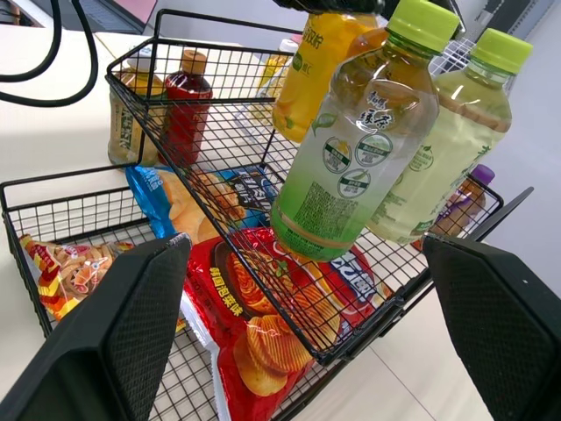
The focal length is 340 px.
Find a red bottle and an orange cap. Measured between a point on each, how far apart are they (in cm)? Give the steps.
Red bottle: pixel (186, 118), depth ≈ 41.7 cm
Orange cap: pixel (194, 61), depth ≈ 39.3 cm
Difference across the image ≈ 6.2 cm
Depth difference = 41.7 − 39.3 = 2.4 cm
Distance = √(difference across the image² + depth difference²) = √(6.2² + 2.4²) = 6.6 cm
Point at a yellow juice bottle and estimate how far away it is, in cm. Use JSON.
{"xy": [330, 32], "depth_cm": 26.3}
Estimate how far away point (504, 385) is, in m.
0.065
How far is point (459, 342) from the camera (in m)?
0.082
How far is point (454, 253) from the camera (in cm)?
8.4
